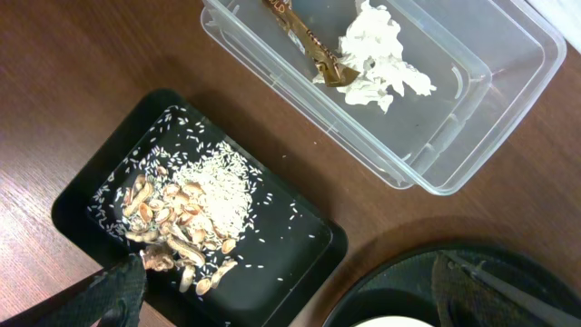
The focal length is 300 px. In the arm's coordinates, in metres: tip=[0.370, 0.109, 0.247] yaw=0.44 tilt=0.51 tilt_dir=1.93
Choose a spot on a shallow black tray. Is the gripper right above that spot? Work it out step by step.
Shallow black tray: pixel (255, 300)
Spot straight below the gripper: (280, 205)
Offset right in the image ≈ -0.027 m
Offset up in the image ≈ -0.110 m
Image right, in the arm's axes = (cos(yaw), sin(yaw)) = (cos(0.44), sin(0.44)) = (0.905, 0.426)
Image up, in the arm's axes = (-sin(yaw), cos(yaw)) = (-0.426, 0.905)
Move = offset right · image right + offset up · image up = -0.027 · (0.905, 0.426) + (-0.110) · (-0.426, 0.905) = (0.022, -0.111) m
Target = tip + move = (0.370, 0.109) + (0.022, -0.111) = (0.392, -0.002) m
Length of the move = √(0.022² + (-0.111)²) = 0.113 m
Lined up (within 0.02 m)? 0.113 ≥ 0.02, so no
